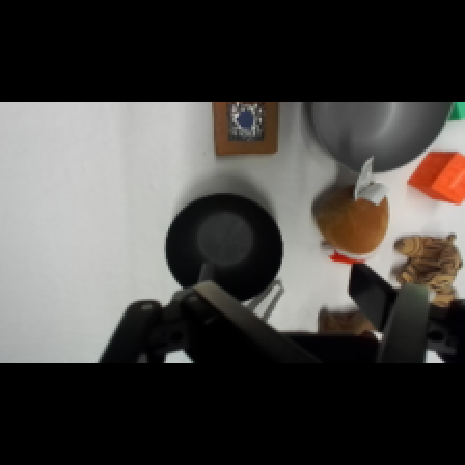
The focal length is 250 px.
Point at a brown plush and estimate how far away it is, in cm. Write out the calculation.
Location: (351, 227)
Edges: (340, 249), (359, 199)
Apparent size = sqrt((359 - 340)^2 + (249 - 199)^2) = 53 px
Actual size: about 7.7 cm
Distance = focal length * actual size / apparent size = 250 * 7.7 / 53 = 36.3 cm
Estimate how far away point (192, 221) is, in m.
0.393
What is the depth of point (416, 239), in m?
0.410
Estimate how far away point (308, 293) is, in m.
0.461
